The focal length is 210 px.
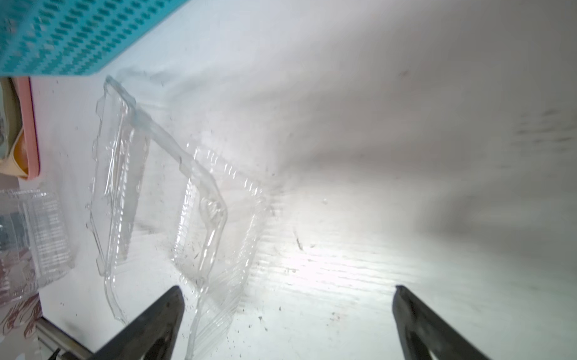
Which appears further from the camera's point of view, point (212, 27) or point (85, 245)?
point (85, 245)

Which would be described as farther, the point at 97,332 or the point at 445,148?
the point at 97,332

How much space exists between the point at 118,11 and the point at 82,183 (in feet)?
0.906

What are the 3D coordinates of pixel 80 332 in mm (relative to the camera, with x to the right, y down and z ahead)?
(-411, 280, 419)

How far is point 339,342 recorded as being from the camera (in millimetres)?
155

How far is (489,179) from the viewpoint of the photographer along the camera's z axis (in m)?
0.105

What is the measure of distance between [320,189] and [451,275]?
86 mm

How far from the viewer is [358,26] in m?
0.124

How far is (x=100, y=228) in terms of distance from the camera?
0.324 meters

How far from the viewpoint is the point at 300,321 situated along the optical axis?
169 millimetres

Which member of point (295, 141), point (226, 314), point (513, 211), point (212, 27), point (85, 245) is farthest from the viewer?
point (85, 245)

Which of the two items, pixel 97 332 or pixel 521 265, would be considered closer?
pixel 521 265

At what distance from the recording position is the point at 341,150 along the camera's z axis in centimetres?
13.7

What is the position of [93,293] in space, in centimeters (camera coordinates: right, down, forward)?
(-33.9, 18.4, 36.7)

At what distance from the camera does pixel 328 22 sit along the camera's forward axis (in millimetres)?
131

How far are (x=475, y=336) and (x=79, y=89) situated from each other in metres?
0.493

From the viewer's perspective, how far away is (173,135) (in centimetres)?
21.4

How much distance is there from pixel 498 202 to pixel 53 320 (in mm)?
818

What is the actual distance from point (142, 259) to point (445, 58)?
35.3cm

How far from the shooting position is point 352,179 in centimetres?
13.6

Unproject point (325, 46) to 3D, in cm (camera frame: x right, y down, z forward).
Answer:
(2.3, -8.0, 13.4)

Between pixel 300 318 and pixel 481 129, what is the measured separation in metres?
0.166

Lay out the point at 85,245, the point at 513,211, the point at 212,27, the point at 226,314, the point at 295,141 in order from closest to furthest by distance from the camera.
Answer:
1. the point at 513,211
2. the point at 295,141
3. the point at 212,27
4. the point at 226,314
5. the point at 85,245
